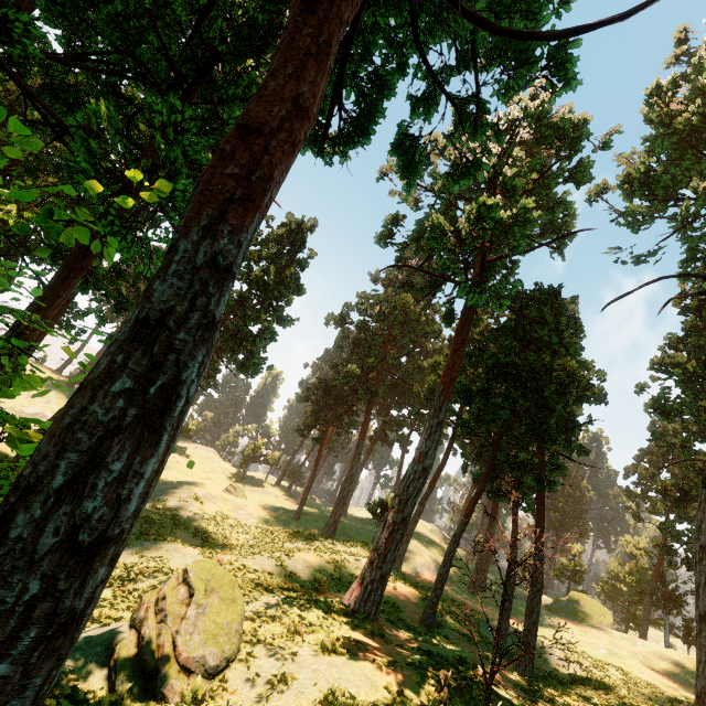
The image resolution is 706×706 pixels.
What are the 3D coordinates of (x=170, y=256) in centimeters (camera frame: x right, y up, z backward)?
(-150, 79, -290)

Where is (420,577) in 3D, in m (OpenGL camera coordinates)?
(6.86, -22.71, -35.72)

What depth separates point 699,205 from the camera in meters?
16.1

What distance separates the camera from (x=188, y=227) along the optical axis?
118 inches

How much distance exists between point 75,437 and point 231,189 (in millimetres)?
2308

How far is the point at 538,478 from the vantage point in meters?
19.5

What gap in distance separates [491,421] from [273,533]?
23294mm

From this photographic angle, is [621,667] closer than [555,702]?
No

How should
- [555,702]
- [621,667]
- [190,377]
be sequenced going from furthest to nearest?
[621,667] > [555,702] > [190,377]

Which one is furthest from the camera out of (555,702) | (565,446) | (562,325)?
(562,325)

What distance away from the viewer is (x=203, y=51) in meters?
17.7

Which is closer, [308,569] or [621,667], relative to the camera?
[308,569]

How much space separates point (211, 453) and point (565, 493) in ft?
223

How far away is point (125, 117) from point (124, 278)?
980 cm

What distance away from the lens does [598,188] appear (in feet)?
82.3

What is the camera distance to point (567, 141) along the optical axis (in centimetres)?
1903

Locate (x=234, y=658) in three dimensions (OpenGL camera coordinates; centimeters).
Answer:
(-344, -885, -1024)

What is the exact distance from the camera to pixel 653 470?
47.1 m

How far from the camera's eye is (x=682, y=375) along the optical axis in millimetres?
25203

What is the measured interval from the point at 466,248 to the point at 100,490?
1848 cm

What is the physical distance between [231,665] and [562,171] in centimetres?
2697

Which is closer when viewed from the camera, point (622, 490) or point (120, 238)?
point (120, 238)

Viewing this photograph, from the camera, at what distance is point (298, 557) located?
21812 mm
